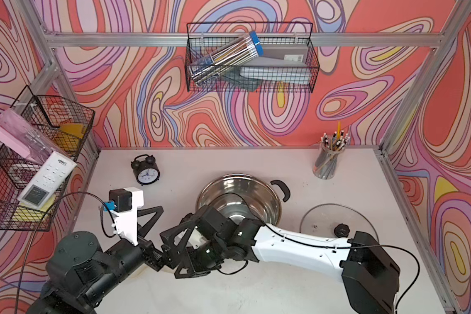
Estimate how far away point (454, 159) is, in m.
0.89
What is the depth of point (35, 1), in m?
0.83
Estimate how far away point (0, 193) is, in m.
0.71
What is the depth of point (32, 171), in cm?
71.2
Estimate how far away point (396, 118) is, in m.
1.15
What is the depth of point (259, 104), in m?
1.12
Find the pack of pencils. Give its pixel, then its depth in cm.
(246, 48), 78.8 cm
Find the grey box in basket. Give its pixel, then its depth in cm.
(279, 63), 89.4 cm
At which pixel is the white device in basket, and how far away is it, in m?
(45, 185), 0.704 m
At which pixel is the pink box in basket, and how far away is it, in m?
(21, 133), 0.729 m
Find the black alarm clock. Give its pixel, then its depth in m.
(146, 172), 1.082 m
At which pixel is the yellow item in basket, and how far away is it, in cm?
(70, 135), 78.9 cm
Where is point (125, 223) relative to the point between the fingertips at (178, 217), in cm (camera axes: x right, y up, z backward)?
-7.1, 0.4, 9.7
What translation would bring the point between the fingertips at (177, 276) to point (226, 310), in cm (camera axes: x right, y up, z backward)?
12.4, -11.4, -5.8
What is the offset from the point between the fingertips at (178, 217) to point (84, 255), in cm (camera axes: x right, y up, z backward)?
-9.9, -2.7, 17.9
